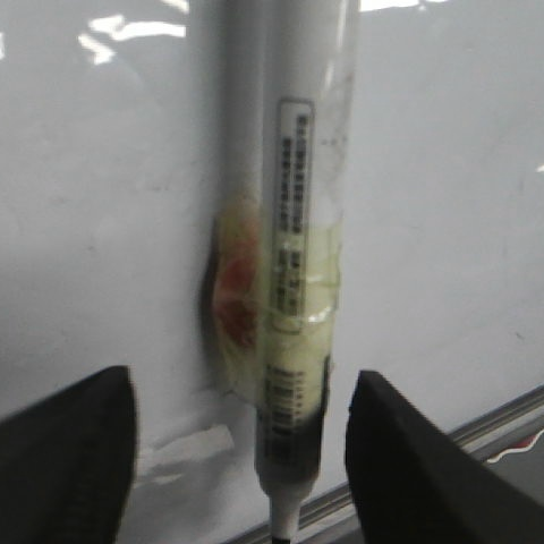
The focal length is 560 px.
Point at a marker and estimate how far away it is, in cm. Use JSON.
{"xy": [311, 33], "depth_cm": 8.7}
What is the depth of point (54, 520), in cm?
6.6
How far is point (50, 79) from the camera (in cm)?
9.0
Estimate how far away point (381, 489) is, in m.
0.095
